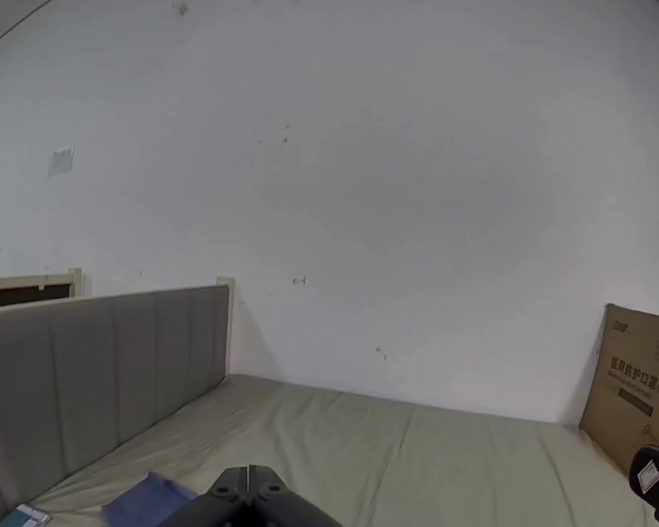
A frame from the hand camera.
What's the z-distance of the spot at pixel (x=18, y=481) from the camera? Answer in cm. The camera is 28.2 centimetres from the spot at pixel (x=18, y=481).
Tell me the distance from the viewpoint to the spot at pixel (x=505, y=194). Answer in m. The camera is 1.147 metres from the spot at pixel (x=505, y=194).
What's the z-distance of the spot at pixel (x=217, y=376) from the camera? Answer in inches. Approximately 43.3 inches.
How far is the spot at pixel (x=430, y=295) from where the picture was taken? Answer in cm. About 117.0 centimetres.
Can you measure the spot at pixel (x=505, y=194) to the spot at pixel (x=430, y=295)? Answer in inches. The distance is about 18.9 inches.
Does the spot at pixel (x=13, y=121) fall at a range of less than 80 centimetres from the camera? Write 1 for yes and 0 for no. 0
